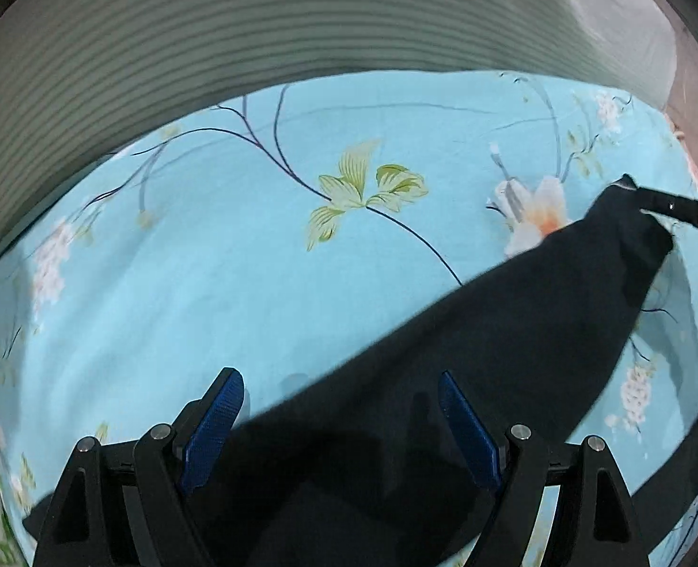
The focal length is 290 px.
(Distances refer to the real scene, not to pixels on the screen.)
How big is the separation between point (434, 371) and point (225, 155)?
0.19 meters

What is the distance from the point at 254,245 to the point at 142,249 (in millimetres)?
85

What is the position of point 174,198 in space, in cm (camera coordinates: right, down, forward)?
(-12.1, -6.0, 17.1)

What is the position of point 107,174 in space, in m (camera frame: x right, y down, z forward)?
(-0.206, -0.095, 0.173)

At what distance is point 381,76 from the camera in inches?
8.03

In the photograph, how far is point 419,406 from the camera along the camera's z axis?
0.14 meters

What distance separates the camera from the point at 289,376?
0.491 feet

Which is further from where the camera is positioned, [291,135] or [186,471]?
[291,135]

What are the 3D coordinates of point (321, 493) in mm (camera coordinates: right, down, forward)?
(-14, 111, 125)

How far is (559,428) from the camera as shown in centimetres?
14.1

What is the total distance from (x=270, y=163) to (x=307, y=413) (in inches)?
6.16

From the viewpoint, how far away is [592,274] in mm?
180

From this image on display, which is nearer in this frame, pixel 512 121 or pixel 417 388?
pixel 417 388

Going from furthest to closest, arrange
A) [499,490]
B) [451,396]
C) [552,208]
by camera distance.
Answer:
1. [552,208]
2. [451,396]
3. [499,490]

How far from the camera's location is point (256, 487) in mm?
124

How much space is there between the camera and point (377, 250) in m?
0.17

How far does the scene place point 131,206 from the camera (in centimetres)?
16.7

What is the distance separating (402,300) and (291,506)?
0.13 meters

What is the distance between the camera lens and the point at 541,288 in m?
0.17

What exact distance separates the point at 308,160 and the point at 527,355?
0.618ft

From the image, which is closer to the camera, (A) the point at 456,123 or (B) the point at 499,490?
(B) the point at 499,490

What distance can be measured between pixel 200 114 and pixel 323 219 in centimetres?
14.3

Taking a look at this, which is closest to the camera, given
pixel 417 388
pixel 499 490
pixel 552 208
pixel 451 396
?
pixel 499 490
